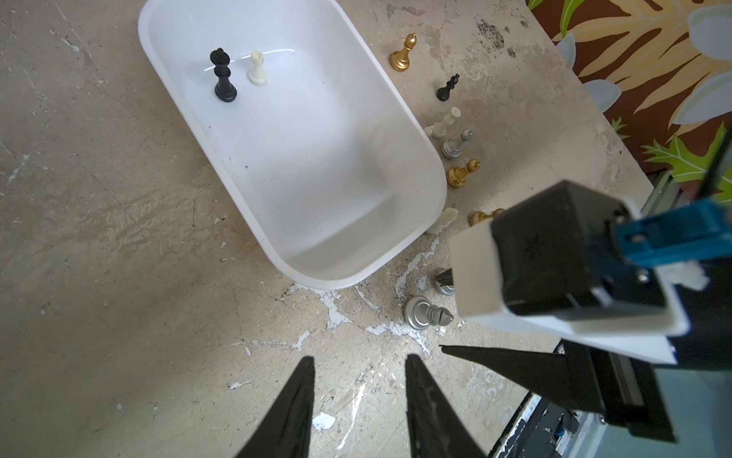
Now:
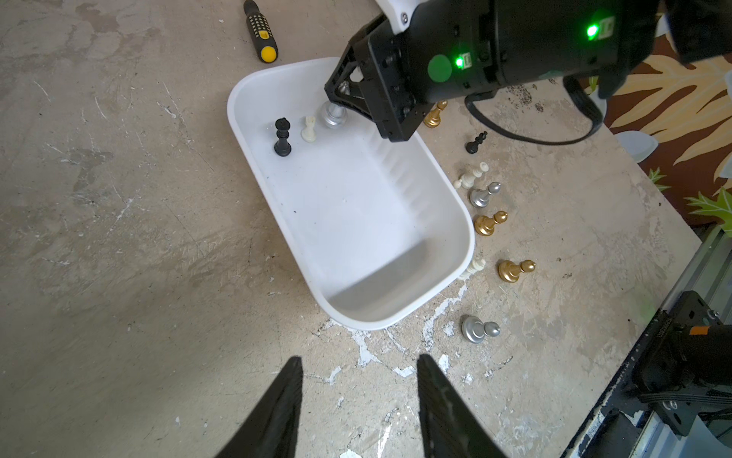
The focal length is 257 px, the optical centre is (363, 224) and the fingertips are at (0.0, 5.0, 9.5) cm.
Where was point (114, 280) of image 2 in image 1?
[15, 256]
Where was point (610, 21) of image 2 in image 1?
out of view
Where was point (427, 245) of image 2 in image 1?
[398, 198]
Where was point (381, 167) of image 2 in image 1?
[345, 113]
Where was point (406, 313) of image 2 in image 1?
[376, 267]
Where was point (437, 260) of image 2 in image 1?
[408, 212]
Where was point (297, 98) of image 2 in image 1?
[236, 25]
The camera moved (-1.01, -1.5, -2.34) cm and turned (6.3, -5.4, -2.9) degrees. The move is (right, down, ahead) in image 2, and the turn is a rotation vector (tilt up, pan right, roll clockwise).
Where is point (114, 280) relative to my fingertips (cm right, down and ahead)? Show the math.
Same point in image 1: (15, 256)
Lens distortion: small
Without the rotation = (15, 256) rotated by (-6.3, 5.4, 2.9) degrees = (70, 264)
Disparity in x = 70 - 114 = -44 px
Pixels from centre = 70 - 363 = -293 px
Depth = (focal length * move right - pixels from centre * move ahead) / disparity = (257 * (-1.01) - (-293) * (-2.34)) / (-44) = (-259.57 - 685.62) / (-44) = -945.19 / (-44) = 21.5 cm
Right of the camera ≈ -20.9 cm
Down from the camera ≈ 4.4 cm
From the fingertips = (right, down, depth) - fingertips = (-20.9, 4.4, 21.5) - (0.0, 5.0, 9.5) = (-20.9, -0.6, 12.0) cm
Between the fingers? no
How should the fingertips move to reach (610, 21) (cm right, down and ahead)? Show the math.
Same point in image 1: out of view, so can't triangulate
Depth by eye ≈ 10.6 cm
Right of the camera ≈ 10.3 cm
Down from the camera ≈ -7.9 cm
From the fingertips = (right, down, depth) - fingertips = (10.3, -7.9, 10.6) - (0.0, 5.0, 9.5) = (10.3, -12.9, 1.1) cm
Between the fingers? no
